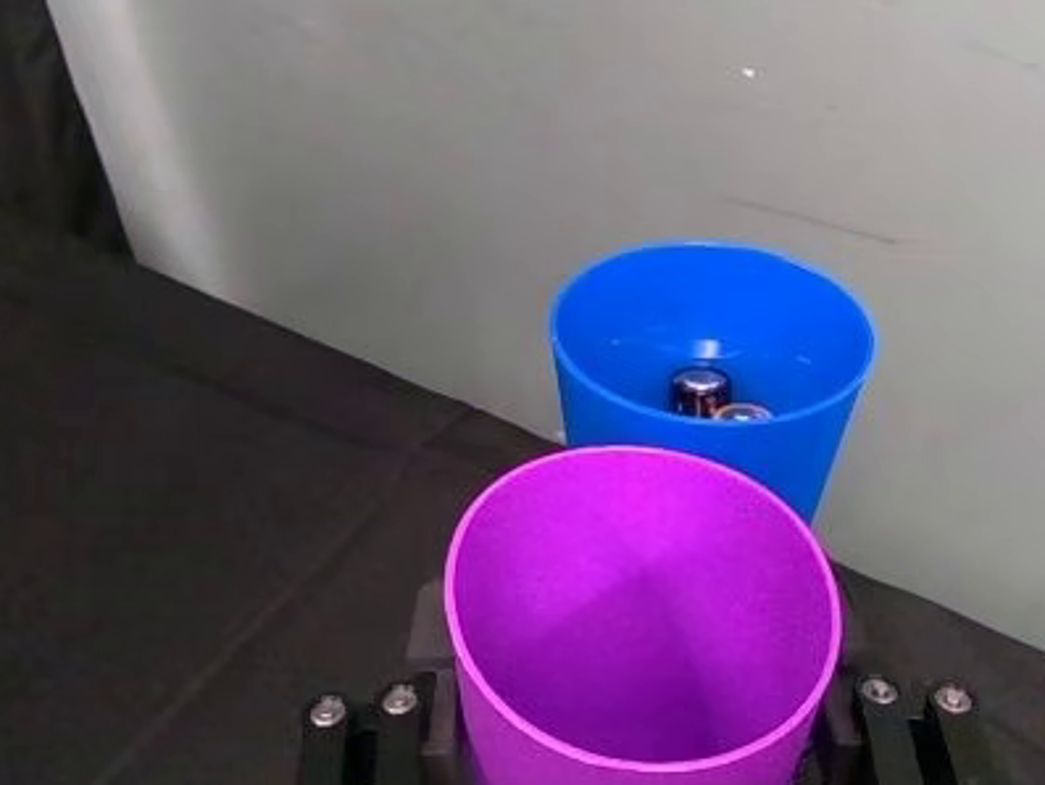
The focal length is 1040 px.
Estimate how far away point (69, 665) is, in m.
0.349
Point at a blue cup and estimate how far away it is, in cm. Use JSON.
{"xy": [643, 314], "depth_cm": 23.2}
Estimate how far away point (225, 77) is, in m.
0.895
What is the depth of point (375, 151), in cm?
84.7
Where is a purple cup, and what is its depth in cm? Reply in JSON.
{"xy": [619, 644], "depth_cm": 15.9}
